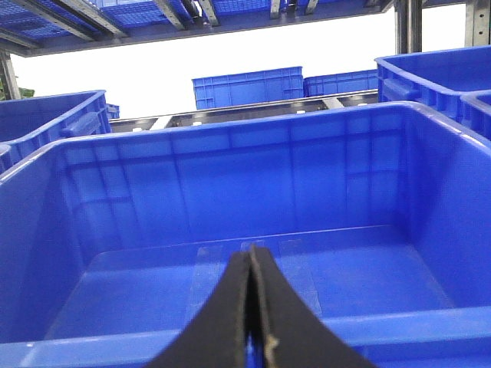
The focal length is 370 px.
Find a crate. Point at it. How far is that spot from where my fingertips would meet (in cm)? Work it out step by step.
Where the fingertips would meet: pixel (250, 278), depth ≈ 11.7 cm
Crate: pixel (275, 84), depth ≈ 130.6 cm
Ahead = object depth - fingertip depth = 130.6 - 11.7 = 118.9 cm
Right of the fingertips ≈ 9.2 cm
Down from the fingertips ≈ -34.9 cm
Straight-line distance = sqrt(ahead^2 + right^2 + down^2) = sqrt(118.9^2 + 9.2^2 + (-34.9)^2) = 124.3 cm
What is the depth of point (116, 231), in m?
0.476
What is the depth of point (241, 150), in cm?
43.2
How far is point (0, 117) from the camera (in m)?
0.742
